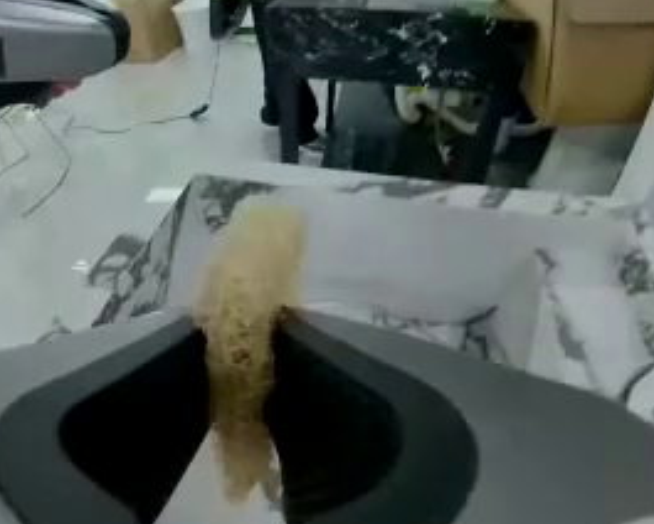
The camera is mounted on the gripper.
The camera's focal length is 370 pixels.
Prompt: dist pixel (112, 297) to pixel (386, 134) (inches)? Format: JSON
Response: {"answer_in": 45.0}

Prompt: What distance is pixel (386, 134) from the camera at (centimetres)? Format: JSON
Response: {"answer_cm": 122.9}

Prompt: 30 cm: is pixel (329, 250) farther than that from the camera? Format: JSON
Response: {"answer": true}

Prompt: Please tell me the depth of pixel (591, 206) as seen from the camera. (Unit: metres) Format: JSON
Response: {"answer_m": 0.317}

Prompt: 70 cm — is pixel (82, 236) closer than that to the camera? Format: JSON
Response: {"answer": false}

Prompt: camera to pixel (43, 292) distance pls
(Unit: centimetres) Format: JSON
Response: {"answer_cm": 118.3}

